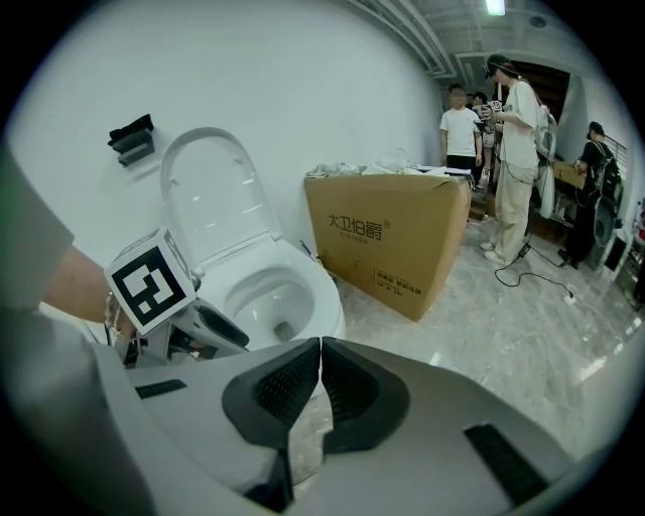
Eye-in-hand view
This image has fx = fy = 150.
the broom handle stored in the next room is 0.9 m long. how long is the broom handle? 0.9 m
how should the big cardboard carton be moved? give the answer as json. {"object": "cardboard carton", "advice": "clear off the stuff on top first, then lift or slide it with support from both sides"}
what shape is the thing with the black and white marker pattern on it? it's shaped like a cube.
How much farther off is pixel (406, 145) than the bowl located at (317, 293) (centimetres)? Round it. Write numbers in words. One hundred eight centimetres.
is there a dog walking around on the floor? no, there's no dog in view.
